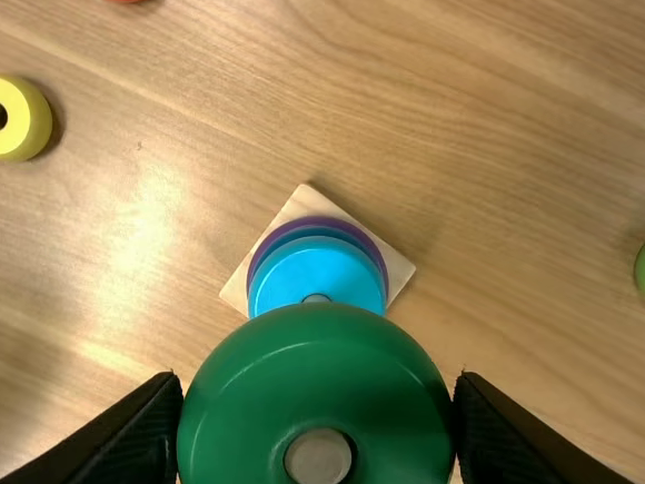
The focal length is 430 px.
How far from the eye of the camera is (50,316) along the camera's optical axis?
26.9 centimetres

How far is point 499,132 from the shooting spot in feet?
0.85

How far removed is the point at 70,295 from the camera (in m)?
0.27

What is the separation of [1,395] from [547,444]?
0.33 metres

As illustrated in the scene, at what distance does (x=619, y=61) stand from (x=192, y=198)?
26.9 centimetres

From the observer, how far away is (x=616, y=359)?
0.924 ft

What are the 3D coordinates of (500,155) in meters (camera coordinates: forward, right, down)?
(0.262, 0.108, -0.053)

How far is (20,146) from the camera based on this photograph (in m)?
0.24

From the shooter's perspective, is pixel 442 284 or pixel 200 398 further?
pixel 442 284

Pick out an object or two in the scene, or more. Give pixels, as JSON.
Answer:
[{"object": "light blue ring", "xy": [316, 274]}, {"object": "dark green ring", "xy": [319, 364]}]

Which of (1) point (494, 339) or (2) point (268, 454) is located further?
(1) point (494, 339)

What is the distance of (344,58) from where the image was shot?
0.827ft

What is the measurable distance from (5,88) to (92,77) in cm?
4.5

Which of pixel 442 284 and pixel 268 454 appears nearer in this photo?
pixel 268 454

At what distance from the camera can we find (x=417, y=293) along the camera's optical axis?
273 millimetres

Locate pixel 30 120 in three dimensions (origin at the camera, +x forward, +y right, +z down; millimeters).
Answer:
(234, -162, -67)

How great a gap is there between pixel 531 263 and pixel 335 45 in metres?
0.18

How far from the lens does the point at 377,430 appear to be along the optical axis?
0.08 meters
